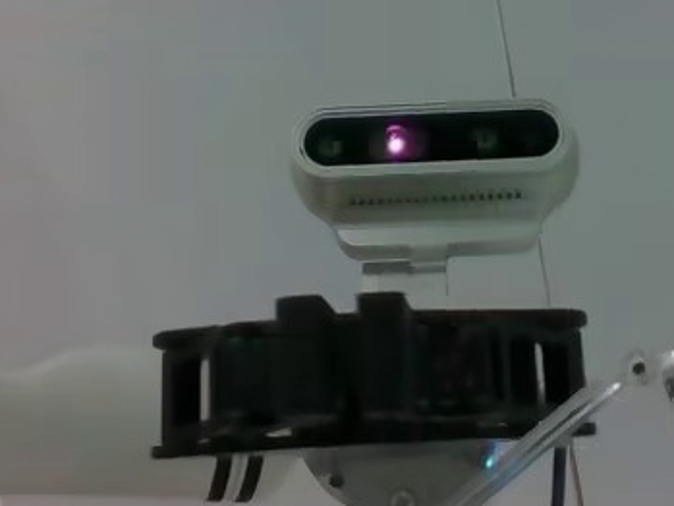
Q: So how far away from us is the spot at [72, 319] in this picture in centimeters?
A: 80.1
Q: How far from the camera would you say the spot at [170, 184] is in centimeters?
A: 78.6
Q: So how far away from us is the spot at [103, 335] in this picture in centimeters?
A: 80.0
Q: The spot at [134, 116]: more than 130 centimetres from the lens or not? (Y/N)
A: N.
Q: Give the depth of the spot at [622, 165] relative to the camera. Use centimeters.
A: 75.5
Q: How far is the spot at [348, 4] from me, looking through this camera in centimeters?
A: 75.9
Q: How far does the spot at [259, 215] lie from the point of view of this shot in centimeters?
A: 78.2
